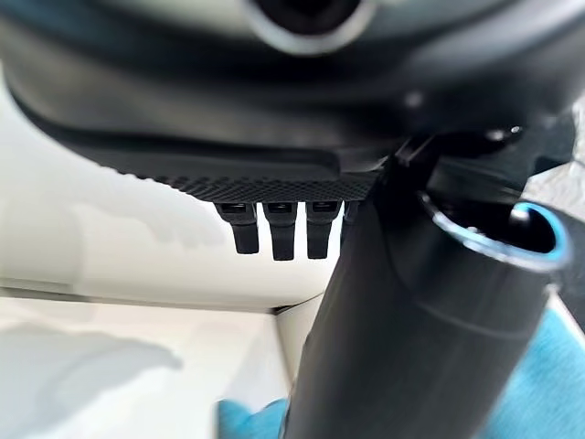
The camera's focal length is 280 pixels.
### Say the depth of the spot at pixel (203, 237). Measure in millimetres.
Measured from the camera, the spot at pixel (203, 237) is 277 millimetres away.

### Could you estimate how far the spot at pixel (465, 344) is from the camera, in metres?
Seen from the camera, the spot at pixel (465, 344) lies at a depth of 0.069 metres.

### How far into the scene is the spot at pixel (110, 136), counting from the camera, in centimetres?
The camera is separated from the spot at pixel (110, 136) by 6.3 centimetres.

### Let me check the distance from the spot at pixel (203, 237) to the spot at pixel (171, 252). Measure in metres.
Going straight from the spot at pixel (203, 237) to the spot at pixel (171, 252) covers 0.038 metres.

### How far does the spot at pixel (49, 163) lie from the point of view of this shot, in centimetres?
Relative to the camera, the spot at pixel (49, 163) sits at a depth of 17.7 centimetres.

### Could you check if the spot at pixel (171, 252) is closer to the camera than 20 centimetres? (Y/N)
N.

